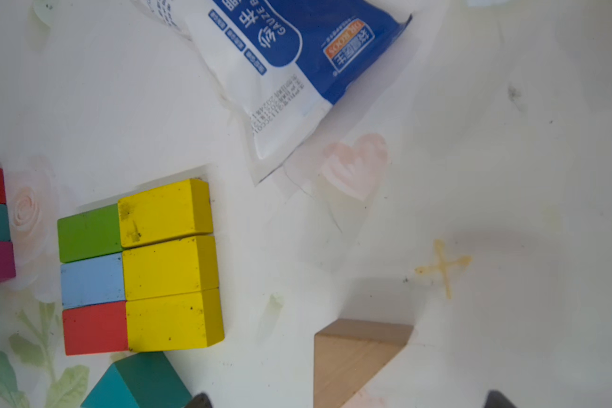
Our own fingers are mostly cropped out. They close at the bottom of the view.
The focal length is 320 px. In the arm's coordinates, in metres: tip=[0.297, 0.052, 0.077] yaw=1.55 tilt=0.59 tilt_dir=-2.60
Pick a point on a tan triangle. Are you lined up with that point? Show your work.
Tan triangle: at (352, 361)
Where the gripper would land: (381, 356)
Offset right in the picture ≈ -0.012 m
Offset up in the picture ≈ -0.003 m
Picture right, in the arm's axes = (cos(yaw), sin(yaw)) = (cos(1.55), sin(1.55)) = (0.021, 1.000)
Picture up, in the arm's axes = (-sin(yaw), cos(yaw)) = (-1.000, 0.021)
Move = offset right × picture right + offset up × picture up = -0.012 × (0.021, 1.000) + (-0.003) × (-1.000, 0.021) = (0.003, -0.012) m
Goal = tip + move = (0.297, 0.052) + (0.003, -0.012) = (0.300, 0.040) m
Distance to move = √(0.003² + (-0.012)²) = 0.012 m
Lined up (within 0.02 m)? 0.012 < 0.02, so yes
